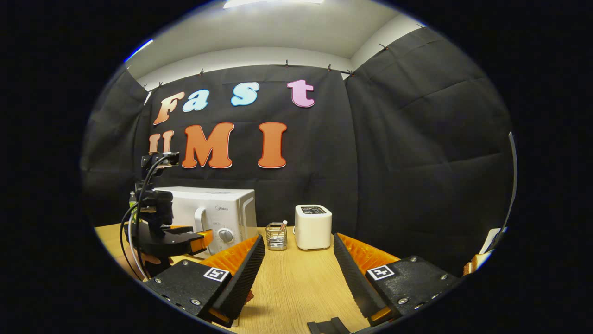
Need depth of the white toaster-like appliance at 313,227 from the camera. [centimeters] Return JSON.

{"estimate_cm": 45.6}

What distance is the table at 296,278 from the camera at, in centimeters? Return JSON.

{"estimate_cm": 29.7}

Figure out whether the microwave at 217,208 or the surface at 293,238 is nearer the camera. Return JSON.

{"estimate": "microwave at 217,208"}

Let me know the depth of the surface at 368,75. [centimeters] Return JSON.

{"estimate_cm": 79.5}

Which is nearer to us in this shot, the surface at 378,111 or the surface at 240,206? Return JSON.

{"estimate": "surface at 240,206"}

